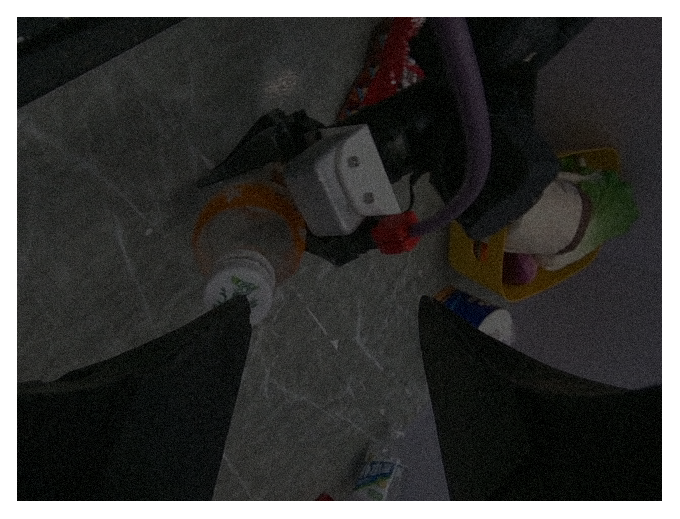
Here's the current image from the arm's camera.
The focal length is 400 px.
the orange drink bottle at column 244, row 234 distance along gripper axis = 6 centimetres
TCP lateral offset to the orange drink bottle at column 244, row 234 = left: 5 centimetres
